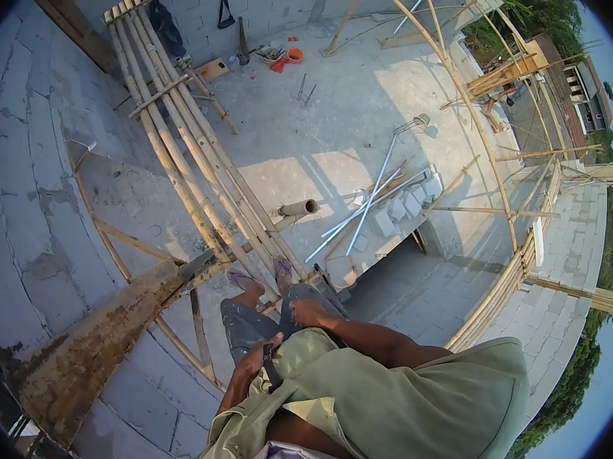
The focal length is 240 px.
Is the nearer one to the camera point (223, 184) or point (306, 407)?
point (306, 407)

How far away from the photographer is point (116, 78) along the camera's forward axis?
140.9 cm

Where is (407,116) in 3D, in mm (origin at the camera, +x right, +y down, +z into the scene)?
(1674, -1852, 3314)

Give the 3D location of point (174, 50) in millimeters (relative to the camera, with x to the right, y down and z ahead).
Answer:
(-1353, -1845, 1613)

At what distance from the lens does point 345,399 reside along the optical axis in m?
0.202

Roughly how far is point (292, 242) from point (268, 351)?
8.167 ft

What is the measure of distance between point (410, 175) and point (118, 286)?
11.540ft

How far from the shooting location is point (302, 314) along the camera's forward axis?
0.636 metres

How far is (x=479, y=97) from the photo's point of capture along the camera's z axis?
3715 millimetres

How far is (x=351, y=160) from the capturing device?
3068mm

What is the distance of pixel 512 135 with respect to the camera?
383.9cm

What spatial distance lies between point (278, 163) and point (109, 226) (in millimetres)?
2189

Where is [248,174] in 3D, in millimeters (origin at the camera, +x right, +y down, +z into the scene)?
(-735, -702, 2880)

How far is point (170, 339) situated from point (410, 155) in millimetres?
3641

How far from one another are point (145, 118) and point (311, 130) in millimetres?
2280

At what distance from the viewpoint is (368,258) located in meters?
3.254

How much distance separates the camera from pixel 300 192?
2.959 meters

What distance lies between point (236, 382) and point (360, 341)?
0.980 feet

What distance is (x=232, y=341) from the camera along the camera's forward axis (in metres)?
0.652
